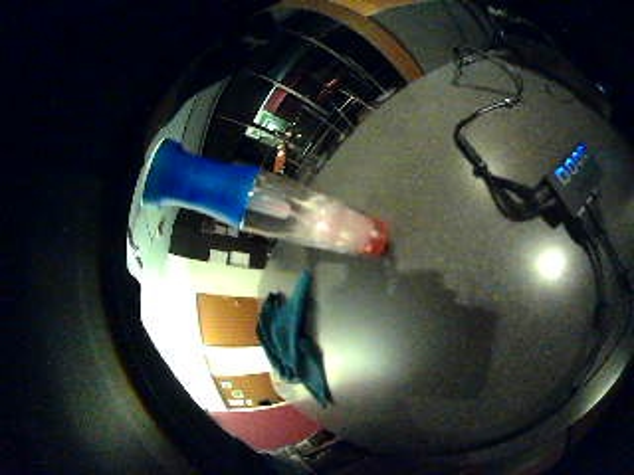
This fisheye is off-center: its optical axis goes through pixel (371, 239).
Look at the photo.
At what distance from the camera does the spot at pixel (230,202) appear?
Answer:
9 cm
